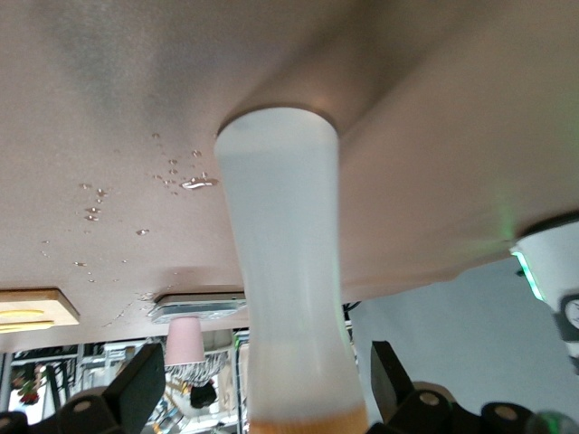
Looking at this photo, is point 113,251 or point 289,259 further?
point 113,251

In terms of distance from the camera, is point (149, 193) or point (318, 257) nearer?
point (318, 257)

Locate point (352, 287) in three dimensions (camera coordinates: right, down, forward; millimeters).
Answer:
(148, 168, 856)

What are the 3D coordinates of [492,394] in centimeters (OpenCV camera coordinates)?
(79.9, 70.1, 137.8)

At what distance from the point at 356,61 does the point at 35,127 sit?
0.155m

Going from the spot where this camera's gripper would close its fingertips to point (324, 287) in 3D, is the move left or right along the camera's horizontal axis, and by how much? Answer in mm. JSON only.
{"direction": "right", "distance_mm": 25}

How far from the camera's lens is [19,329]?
68.4 centimetres

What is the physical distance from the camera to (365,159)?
0.779 feet

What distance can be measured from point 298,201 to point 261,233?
0.023 metres

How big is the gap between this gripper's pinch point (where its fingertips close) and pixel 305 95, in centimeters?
12.1

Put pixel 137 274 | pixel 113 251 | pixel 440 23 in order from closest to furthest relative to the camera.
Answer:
pixel 440 23 → pixel 113 251 → pixel 137 274

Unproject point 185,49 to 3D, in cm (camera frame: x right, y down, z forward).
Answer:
(-4.1, -6.6, 13.5)

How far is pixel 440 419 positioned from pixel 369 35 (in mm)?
136

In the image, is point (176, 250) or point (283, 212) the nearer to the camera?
point (283, 212)

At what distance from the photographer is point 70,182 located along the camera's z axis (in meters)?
0.220

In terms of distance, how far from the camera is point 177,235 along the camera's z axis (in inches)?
13.44

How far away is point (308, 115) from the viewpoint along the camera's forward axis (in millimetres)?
176

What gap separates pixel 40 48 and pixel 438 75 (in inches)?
6.57

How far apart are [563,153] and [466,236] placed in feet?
0.801

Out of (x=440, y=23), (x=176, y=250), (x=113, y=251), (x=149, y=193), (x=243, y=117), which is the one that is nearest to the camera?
(x=440, y=23)

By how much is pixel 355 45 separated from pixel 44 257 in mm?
369

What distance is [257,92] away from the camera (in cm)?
16.3

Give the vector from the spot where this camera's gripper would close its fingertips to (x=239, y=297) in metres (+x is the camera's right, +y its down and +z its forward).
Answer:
(-0.094, 0.097, 0.535)

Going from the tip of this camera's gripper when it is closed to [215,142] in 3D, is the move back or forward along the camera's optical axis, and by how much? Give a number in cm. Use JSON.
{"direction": "forward", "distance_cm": 3.4}

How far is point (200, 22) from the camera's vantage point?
4.91 inches

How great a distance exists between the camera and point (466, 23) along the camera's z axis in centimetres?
13.9

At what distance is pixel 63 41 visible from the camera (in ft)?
0.411
